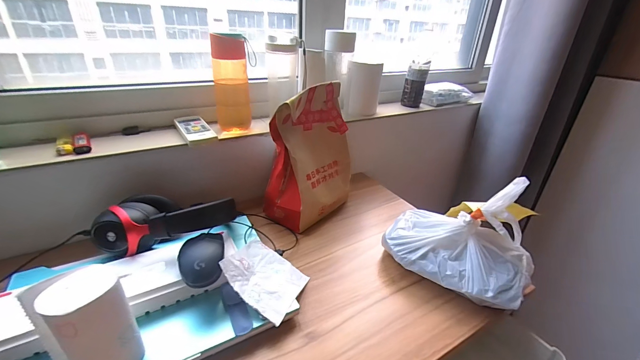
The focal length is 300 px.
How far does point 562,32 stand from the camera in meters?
0.760

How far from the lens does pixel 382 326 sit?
0.432 meters

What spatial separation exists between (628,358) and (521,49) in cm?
105.0

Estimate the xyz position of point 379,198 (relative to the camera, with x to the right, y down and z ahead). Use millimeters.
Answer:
(151, 47, 746)

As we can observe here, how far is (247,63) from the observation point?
607mm

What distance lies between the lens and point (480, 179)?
0.985 meters

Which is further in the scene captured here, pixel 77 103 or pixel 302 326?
pixel 77 103

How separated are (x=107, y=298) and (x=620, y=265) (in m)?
1.380

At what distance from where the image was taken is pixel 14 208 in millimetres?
598

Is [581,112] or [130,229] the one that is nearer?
[130,229]

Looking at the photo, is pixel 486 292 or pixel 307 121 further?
pixel 307 121

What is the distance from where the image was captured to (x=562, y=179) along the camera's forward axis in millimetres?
1077

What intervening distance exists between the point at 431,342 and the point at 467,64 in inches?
40.75

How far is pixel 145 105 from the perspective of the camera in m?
1.125

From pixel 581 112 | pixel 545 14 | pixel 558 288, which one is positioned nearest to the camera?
pixel 545 14

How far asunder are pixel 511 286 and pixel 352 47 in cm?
57.1

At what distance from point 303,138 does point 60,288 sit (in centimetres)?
42.5

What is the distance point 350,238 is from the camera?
2.024 ft

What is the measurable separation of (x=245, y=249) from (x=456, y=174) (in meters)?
0.824

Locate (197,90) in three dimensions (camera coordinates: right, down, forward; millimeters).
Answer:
(-575, -420, 1384)

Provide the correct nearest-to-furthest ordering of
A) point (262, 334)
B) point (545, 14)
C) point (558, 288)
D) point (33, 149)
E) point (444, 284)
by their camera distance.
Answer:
1. point (262, 334)
2. point (444, 284)
3. point (33, 149)
4. point (545, 14)
5. point (558, 288)

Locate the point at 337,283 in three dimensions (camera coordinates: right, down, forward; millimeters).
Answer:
(29, 175, 497)

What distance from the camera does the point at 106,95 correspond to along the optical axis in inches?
36.37
